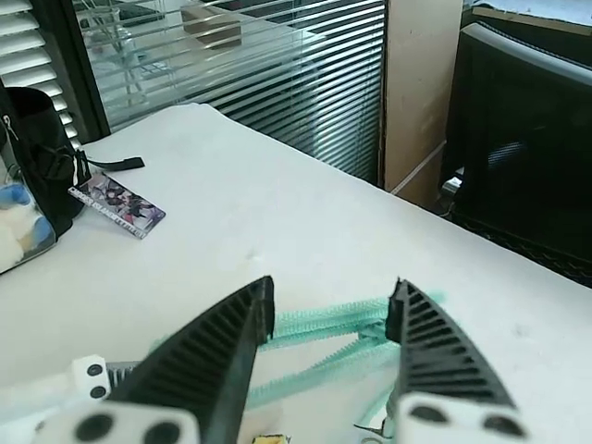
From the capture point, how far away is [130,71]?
696 millimetres

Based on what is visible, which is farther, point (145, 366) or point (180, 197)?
point (180, 197)

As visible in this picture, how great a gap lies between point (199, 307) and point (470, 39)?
0.426 metres

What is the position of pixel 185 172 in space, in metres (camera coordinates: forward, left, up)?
(0.604, 0.173, 0.072)

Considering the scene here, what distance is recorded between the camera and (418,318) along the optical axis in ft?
0.361

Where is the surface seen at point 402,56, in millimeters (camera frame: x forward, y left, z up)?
(1101, -258, 435)

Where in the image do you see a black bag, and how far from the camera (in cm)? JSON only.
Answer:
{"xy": [37, 157], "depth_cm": 44.3}

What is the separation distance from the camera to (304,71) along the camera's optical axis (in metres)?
1.005

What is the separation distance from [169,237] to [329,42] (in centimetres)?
73.4

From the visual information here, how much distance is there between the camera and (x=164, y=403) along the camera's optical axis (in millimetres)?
79

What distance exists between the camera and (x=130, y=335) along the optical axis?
394mm

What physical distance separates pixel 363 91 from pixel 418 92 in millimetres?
167

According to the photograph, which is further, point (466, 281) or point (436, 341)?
point (466, 281)

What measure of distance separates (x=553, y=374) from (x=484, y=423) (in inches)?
14.37

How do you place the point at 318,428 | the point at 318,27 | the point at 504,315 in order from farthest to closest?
the point at 318,27 > the point at 504,315 > the point at 318,428

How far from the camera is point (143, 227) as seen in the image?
50.0cm

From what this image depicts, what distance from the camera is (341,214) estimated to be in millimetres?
539

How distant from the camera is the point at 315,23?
0.970 meters
